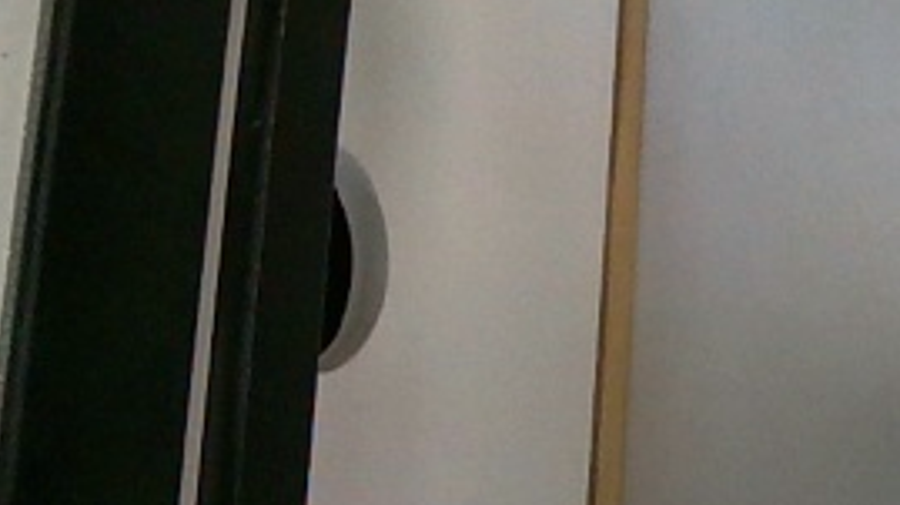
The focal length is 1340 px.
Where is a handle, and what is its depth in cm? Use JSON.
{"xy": [155, 406], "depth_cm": 16.0}
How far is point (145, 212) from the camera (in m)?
0.17
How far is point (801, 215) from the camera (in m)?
0.30
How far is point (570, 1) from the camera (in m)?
0.30
